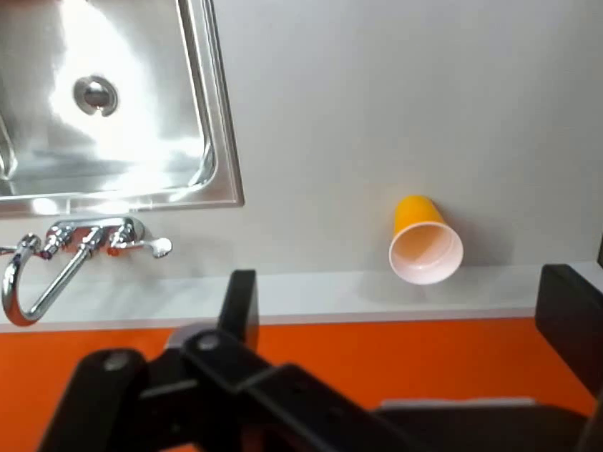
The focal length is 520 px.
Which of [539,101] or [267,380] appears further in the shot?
[539,101]

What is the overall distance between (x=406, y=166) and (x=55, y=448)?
2.269 feet

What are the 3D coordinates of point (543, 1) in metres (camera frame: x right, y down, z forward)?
(0.285, -0.266, 0.628)

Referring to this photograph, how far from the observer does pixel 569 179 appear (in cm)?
73.2

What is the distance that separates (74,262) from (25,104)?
0.933ft

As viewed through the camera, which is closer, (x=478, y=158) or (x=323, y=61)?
(x=323, y=61)

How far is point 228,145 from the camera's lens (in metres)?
0.74

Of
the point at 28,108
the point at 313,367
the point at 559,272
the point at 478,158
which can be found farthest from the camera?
the point at 28,108

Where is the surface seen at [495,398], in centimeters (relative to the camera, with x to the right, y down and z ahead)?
(22.6, 20.1, 60.9)

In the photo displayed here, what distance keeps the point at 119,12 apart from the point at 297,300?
1.603ft

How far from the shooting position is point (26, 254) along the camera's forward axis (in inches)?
24.23

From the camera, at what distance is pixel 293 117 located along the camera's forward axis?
71.7 cm

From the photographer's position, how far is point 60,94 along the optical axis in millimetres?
825

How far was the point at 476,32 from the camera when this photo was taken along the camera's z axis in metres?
0.65

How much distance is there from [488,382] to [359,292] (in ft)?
0.73

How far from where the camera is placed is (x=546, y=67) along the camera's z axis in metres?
0.66

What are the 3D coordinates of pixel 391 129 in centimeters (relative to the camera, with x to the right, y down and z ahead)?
(12.2, -13.0, 71.5)

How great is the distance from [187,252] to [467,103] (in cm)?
46.9

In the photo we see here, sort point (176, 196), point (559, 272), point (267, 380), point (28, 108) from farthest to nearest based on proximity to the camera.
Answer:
point (28, 108)
point (176, 196)
point (559, 272)
point (267, 380)

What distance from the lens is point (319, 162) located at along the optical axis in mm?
746

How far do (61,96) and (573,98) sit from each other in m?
0.74

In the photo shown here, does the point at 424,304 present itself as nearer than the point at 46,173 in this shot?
Yes

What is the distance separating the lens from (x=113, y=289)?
839mm
